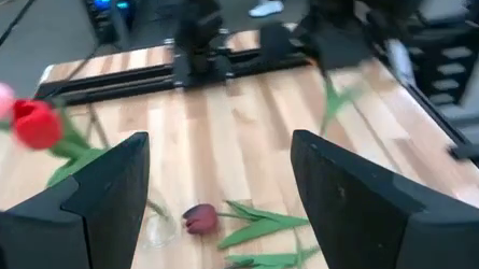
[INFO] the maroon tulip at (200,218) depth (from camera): 46.3 cm
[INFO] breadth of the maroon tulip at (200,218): 4.9 cm
